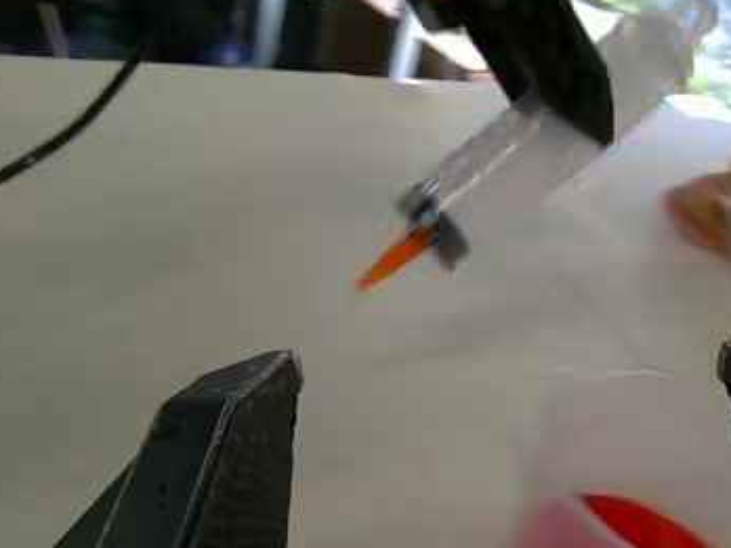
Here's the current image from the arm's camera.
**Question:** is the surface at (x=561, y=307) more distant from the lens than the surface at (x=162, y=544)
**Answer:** yes

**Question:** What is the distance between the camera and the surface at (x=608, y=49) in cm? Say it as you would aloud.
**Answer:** twenty-nine centimetres

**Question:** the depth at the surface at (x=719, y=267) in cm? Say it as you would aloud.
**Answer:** sixty-one centimetres

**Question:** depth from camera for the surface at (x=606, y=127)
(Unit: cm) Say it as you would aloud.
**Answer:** twenty-nine centimetres

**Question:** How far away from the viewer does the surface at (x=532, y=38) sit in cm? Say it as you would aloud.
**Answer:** twenty-eight centimetres

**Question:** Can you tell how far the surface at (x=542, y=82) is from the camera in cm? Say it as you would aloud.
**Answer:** twenty-nine centimetres

